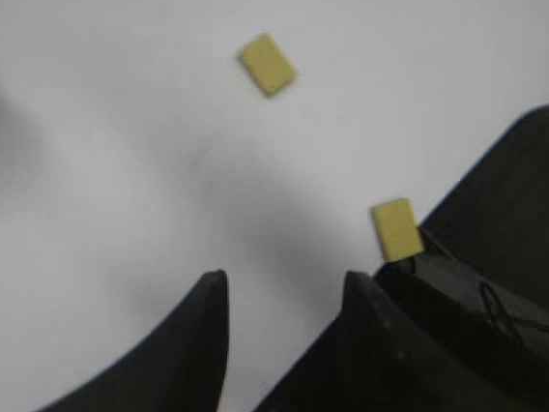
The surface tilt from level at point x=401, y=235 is 5°.
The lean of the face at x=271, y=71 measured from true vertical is 83°.
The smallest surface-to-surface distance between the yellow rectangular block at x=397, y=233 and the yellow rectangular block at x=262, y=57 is 9 centimetres.
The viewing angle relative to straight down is 11°.
